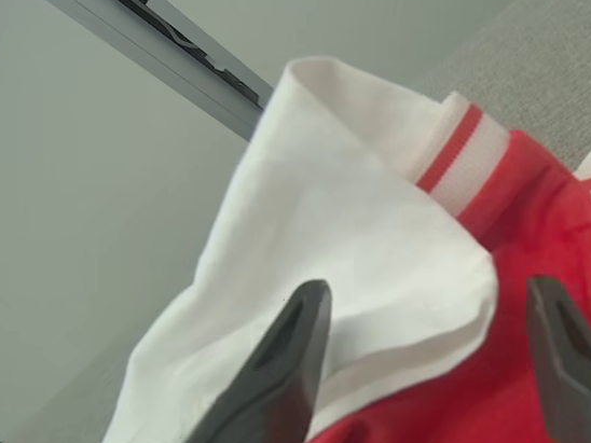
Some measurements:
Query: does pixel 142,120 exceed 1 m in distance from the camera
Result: no
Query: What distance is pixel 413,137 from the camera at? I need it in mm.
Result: The depth is 111 mm.
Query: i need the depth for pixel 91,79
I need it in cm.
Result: It's roughly 60 cm from the lens.
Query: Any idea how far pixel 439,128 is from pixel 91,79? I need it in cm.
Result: ~55 cm
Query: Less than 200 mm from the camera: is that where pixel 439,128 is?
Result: yes
